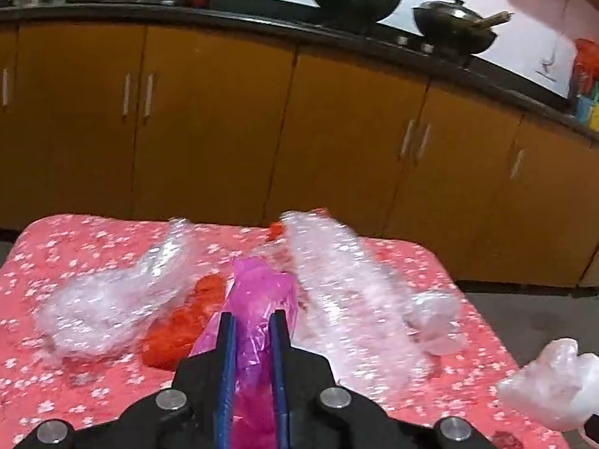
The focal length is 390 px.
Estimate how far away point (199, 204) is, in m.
1.09
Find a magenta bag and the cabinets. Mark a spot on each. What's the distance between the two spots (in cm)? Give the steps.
Magenta bag: pixel (256, 315), depth ≈ 13.3 cm
Cabinets: pixel (193, 119), depth ≈ 97.2 cm
Difference across the image ≈ 34.4 cm
Depth difference = 97.2 - 13.3 = 83.9 cm
Straight-line distance = √(difference across the image² + depth difference²) = √(34.4² + 83.9²) = 90.7 cm
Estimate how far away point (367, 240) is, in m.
0.53
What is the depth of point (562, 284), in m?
1.36
